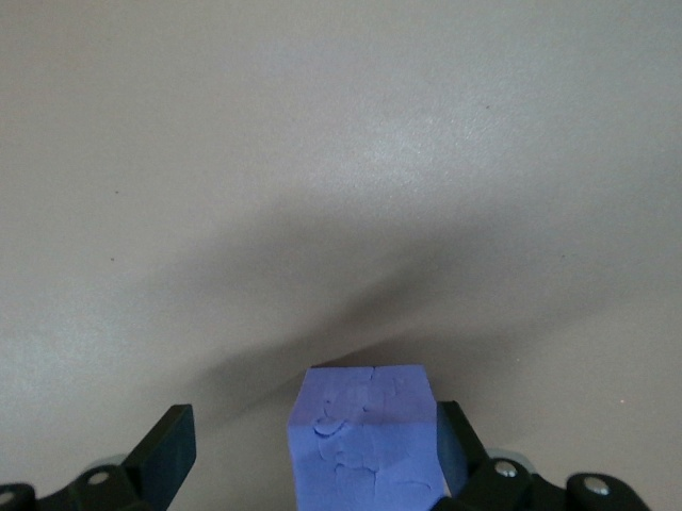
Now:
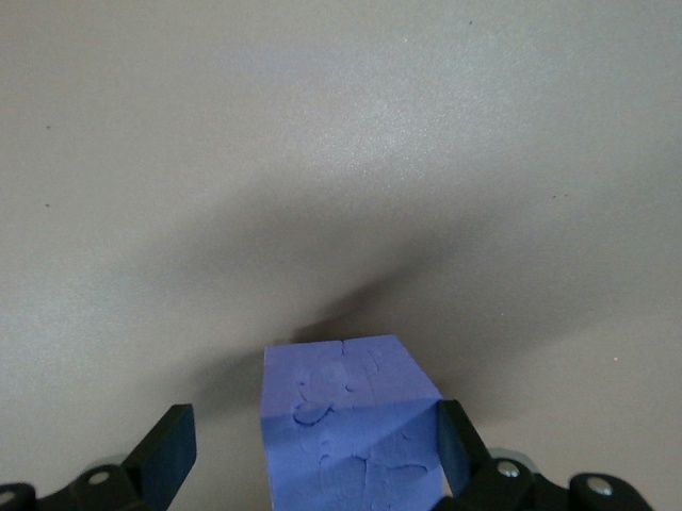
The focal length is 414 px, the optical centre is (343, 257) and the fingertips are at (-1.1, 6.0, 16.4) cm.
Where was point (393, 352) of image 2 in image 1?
[414, 381]
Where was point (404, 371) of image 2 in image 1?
[418, 397]
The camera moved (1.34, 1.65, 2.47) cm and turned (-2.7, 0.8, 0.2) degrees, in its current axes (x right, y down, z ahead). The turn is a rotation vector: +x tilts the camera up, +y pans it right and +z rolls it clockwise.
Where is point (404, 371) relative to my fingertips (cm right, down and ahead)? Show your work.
Same point in image 1: (418, 397)
Lens distortion: small
With the camera's turn undone = (418, 397) rotated by (2.7, -0.8, -0.2) degrees = (411, 375)
Shift in x = 411 - 404 = 7 px, too small to triangulate
Depth ≈ 16.0 cm
Right of the camera = (x - centre x) × depth / focal length = (404 - 343) × 16.0 / 414 = 2.4 cm
Down from the camera = (y - centre y) × depth / focal length = (371 - 257) × 16.0 / 414 = 4.4 cm
From the fingertips = (right, down, depth) - fingertips = (2.4, 4.4, 16.0) - (-1.1, 6.0, 16.4) = (3.5, -1.6, -0.4) cm
Would the fingertips close on that exact spot? maybe
